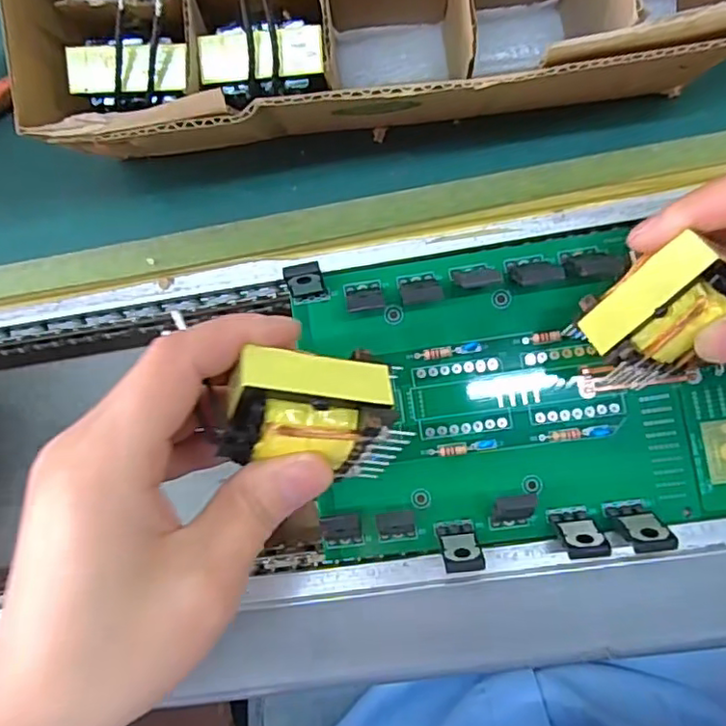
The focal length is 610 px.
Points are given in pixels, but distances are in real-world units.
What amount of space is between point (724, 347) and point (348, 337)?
13.8 centimetres

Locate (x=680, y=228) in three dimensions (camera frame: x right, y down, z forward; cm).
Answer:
(10.4, -4.5, 21.1)

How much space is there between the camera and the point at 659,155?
0.258 m

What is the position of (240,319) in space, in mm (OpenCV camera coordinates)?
(-36, -13, 179)

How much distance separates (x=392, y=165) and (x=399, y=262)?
0.137ft

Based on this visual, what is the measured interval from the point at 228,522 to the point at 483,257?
0.533ft

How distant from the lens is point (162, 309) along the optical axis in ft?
0.919

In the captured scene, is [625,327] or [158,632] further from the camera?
[625,327]

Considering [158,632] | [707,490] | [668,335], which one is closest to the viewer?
[158,632]

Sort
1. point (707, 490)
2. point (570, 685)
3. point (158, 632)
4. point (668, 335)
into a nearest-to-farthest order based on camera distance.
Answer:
point (158, 632)
point (668, 335)
point (707, 490)
point (570, 685)

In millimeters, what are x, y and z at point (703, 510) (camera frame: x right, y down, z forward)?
(136, 59, 260)

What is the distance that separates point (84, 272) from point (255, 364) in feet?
0.422

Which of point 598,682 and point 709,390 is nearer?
point 709,390

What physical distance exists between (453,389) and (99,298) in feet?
0.535

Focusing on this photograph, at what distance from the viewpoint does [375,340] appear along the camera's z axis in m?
0.269

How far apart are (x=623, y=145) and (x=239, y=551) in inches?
8.77

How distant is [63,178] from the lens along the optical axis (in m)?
0.278

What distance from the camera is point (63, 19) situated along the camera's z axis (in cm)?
21.9

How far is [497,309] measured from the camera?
0.269 m

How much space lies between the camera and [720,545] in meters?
0.253

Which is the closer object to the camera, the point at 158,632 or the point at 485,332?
the point at 158,632

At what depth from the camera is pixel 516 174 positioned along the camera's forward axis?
257 mm

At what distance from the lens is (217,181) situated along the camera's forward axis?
26.8 cm
